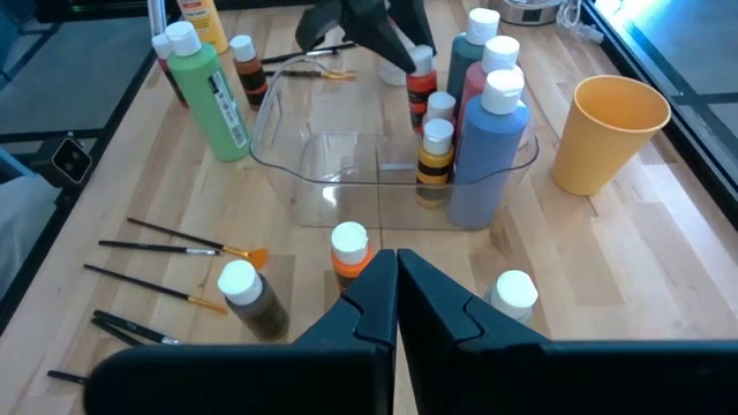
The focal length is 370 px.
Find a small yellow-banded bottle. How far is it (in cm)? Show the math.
Pixel: (436, 149)
Endpoints: (431, 208), (439, 118)
Span in pixels = √((439 - 431)² + (208 - 118)²) = 90 px
Real span ≈ 8.3 cm
Distance from the camera = focal length · real span / span in pixels = 370 · 8.3 / 90 = 34.1 cm
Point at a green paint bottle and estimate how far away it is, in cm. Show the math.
Pixel: (193, 62)
Endpoints: (174, 23), (241, 157)
Span in pixels = √((241 - 174)² + (157 - 23)²) = 150 px
Real span ≈ 16.1 cm
Distance from the camera = focal length · real span / span in pixels = 370 · 16.1 / 150 = 39.7 cm
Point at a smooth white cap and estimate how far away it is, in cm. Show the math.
Pixel: (349, 238)
Endpoints: (349, 221), (349, 264)
Span in pixels = 264 - 221 = 43 px
Real span ≈ 3.2 cm
Distance from the camera = focal length · real span / span in pixels = 370 · 3.2 / 43 = 27.5 cm
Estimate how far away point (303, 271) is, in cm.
37.5
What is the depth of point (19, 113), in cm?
195.9
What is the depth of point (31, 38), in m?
2.384
